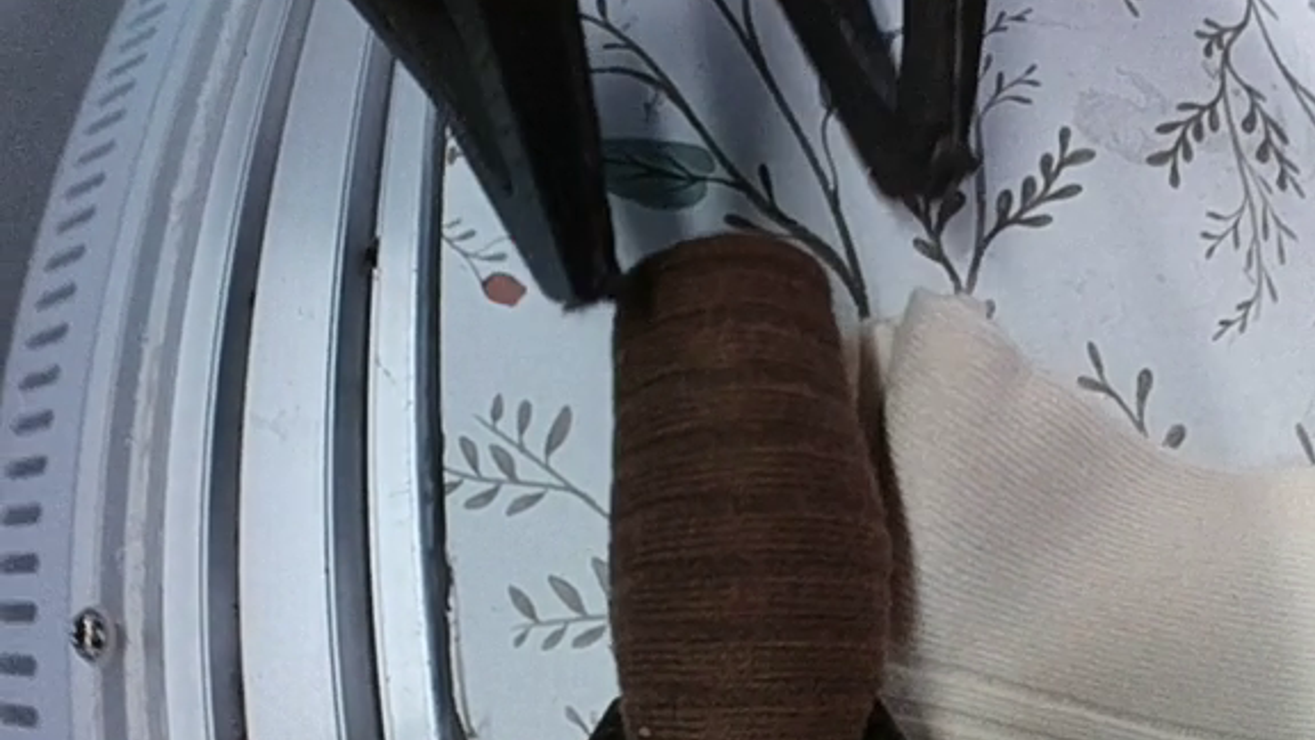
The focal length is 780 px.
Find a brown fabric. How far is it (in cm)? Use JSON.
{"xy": [747, 553], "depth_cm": 7.7}
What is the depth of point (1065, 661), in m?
0.095
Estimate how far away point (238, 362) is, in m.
0.130
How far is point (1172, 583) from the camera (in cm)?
9.9
